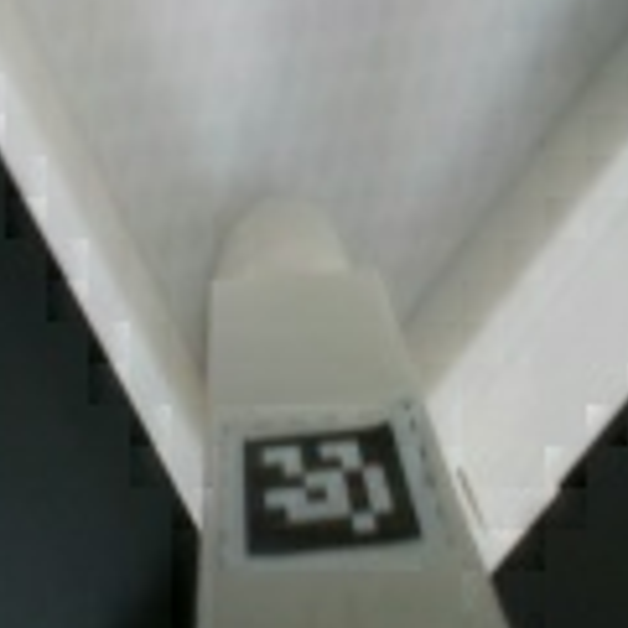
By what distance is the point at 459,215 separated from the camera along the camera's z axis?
189 mm

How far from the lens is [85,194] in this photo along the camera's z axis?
0.519ft

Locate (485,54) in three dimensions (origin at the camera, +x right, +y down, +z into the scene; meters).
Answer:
(0.038, -0.032, 0.183)

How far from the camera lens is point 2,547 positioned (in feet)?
0.62

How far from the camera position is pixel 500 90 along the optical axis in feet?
0.61

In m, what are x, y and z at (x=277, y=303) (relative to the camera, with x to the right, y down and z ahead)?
(-0.006, -0.001, 0.126)

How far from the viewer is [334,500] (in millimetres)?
93

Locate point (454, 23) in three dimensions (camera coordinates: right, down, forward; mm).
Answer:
(31, -36, 181)

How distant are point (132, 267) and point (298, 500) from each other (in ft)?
0.28

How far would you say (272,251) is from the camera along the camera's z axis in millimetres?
170

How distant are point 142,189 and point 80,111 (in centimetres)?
1.6

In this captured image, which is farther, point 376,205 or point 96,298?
point 376,205

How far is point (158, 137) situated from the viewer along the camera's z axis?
0.18 meters

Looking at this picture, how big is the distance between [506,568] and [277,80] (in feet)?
0.30

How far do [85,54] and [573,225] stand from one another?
102 millimetres

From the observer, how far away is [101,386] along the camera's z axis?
0.609ft

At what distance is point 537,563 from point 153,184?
0.11 meters

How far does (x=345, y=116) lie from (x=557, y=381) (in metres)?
0.06

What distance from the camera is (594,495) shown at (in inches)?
8.25

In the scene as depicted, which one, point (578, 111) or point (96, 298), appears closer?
point (96, 298)

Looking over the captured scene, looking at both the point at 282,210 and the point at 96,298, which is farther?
the point at 282,210
